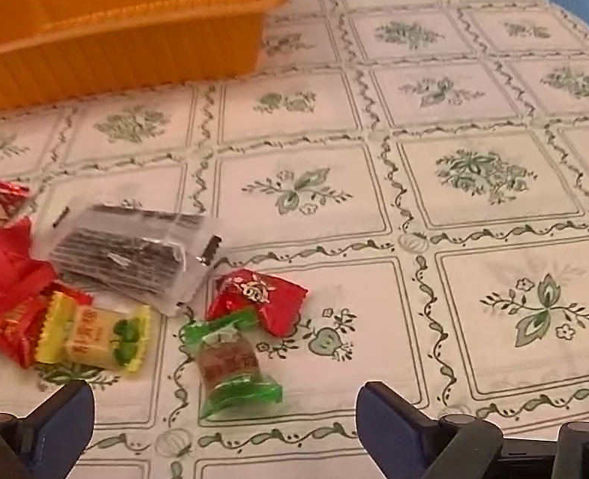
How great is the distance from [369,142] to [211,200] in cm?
9.6

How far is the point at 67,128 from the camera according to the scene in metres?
0.362

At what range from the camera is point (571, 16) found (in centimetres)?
43.2

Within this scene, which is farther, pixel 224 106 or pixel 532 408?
pixel 224 106

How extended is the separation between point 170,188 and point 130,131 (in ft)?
0.241

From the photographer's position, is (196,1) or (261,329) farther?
(196,1)

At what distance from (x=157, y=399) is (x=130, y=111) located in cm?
22.6

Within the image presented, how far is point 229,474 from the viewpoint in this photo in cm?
18.3

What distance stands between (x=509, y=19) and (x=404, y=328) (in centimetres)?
33.1

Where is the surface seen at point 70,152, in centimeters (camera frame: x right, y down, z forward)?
(-14.3, -5.7, 33.9)

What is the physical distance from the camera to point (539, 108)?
32.8 cm

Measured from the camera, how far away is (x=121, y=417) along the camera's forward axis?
20.2 centimetres

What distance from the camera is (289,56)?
39.8cm

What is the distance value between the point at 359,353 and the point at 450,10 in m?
0.343

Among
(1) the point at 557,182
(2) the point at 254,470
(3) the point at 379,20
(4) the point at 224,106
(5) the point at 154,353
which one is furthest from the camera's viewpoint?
(3) the point at 379,20

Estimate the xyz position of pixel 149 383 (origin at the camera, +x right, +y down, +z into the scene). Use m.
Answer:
(-0.057, 0.057, 0.212)

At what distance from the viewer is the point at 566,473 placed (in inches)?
2.79

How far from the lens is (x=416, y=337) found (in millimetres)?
218

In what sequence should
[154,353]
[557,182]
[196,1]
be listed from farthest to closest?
[196,1] > [557,182] > [154,353]

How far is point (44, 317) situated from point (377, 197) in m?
0.168

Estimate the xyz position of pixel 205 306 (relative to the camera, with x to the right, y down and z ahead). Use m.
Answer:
(-0.038, 0.029, 0.240)

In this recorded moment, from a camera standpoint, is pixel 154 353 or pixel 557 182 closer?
pixel 154 353

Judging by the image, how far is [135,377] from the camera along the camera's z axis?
21.5 cm
